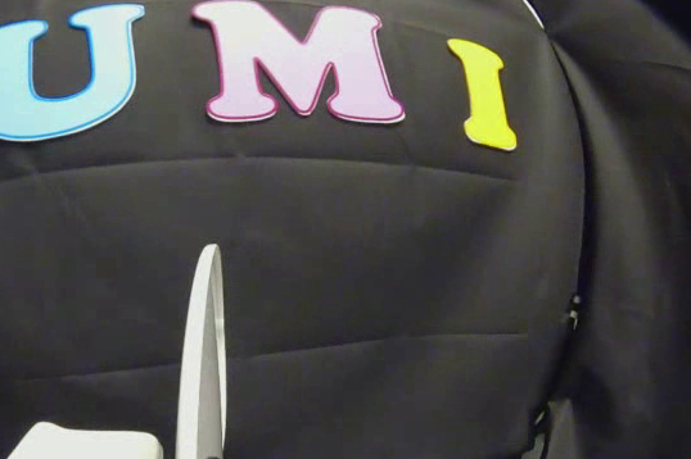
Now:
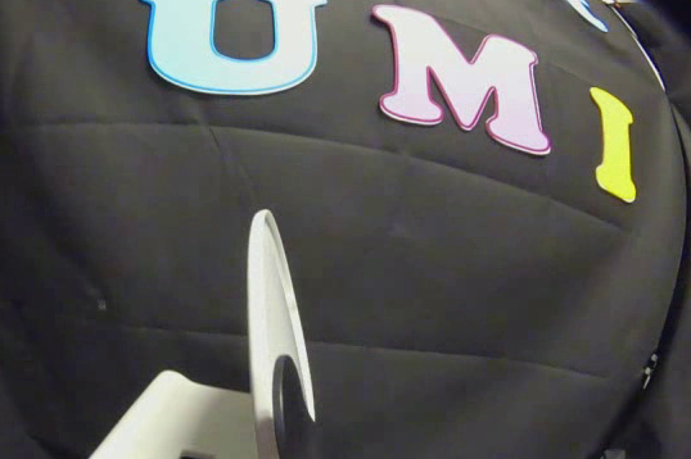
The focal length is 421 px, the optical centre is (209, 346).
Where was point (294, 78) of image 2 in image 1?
[115, 105]
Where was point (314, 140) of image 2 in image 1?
[143, 164]
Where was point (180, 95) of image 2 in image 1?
[9, 148]
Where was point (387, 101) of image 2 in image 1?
[214, 105]
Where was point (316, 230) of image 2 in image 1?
[165, 253]
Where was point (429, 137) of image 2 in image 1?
[267, 133]
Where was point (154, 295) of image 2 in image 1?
[28, 347]
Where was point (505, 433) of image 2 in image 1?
[424, 409]
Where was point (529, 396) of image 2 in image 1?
[440, 369]
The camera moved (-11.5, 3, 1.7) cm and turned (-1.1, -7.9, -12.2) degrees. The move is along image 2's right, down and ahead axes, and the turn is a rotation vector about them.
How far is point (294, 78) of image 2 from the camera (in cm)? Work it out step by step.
Match in image 1: (115, 105)
Lens distortion: too large to triangulate
Depth ~ 54.8 cm
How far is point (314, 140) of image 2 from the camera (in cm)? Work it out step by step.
Match in image 1: (143, 164)
Lens distortion: too large to triangulate
Depth ~ 58.8 cm
